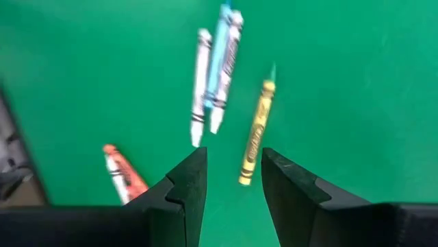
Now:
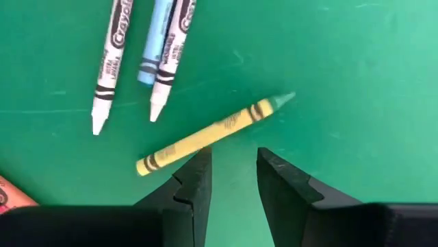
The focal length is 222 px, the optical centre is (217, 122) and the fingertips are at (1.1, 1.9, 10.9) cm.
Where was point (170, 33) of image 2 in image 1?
[219, 74]
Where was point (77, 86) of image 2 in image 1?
[180, 113]
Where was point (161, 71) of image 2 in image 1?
[216, 99]
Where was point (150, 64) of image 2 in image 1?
[211, 95]
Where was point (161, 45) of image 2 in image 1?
[216, 83]
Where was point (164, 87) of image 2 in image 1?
[218, 109]
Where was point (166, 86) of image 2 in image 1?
[219, 109]
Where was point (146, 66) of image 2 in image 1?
[209, 96]
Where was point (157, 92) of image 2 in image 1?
[214, 112]
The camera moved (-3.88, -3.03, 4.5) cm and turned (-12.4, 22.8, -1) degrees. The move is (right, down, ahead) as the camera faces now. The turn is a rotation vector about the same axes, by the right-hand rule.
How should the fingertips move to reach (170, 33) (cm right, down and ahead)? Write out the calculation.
In image 1: (219, 74)
Lens distortion: small
With the camera's turn undone = (219, 74) rotated by (12.4, -22.8, 1) degrees = (123, 12)
Disparity in x = 123 - 170 = -47 px
Pixels from centre = 123 - 217 = -94 px
Depth = (focal length · move right - pixels from centre · move ahead) / disparity = (222 · (-3.88) - (-94) · 4.5) / (-47) = (-861.36 - (-423)) / (-47) = -438.36 / (-47) = 9.3 cm
Right of the camera = (x - centre x) · depth / focal length = (170 - 217) · 9.3 / 222 = -2.0 cm
Down from the camera = (y - centre y) · depth / focal length = (33 - 122) · 9.3 / 222 = -3.7 cm
Offset = (right, down, depth) - fingertips = (-2.0, -3.7, 9.3) - (1.1, 1.9, 10.9) = (-3.1, -5.6, -1.6) cm
Between the fingers? no
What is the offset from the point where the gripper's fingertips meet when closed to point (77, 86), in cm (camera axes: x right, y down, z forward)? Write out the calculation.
In image 1: (180, 113)
Lens distortion: small
With the camera's turn undone = (180, 113) rotated by (12.4, -22.8, 1) degrees = (74, 55)
Disparity in y = 55 - 86 = -31 px
Pixels from centre = 55 - 122 = -67 px
Depth = (focal length · move down - pixels from centre · move ahead) / disparity = (222 · (-3.03) - (-67) · 4.5) / (-31) = (-672.66 - (-301.5)) / (-31) = -371.16 / (-31) = 12.0 cm
Right of the camera = (x - centre x) · depth / focal length = (77 - 217) · 12.0 / 222 = -7.6 cm
Down from the camera = (y - centre y) · depth / focal length = (86 - 122) · 12.0 / 222 = -1.9 cm
Offset = (right, down, depth) - fingertips = (-7.6, -1.9, 12.0) - (1.1, 1.9, 10.9) = (-8.7, -3.8, 1.1) cm
Between the fingers? no
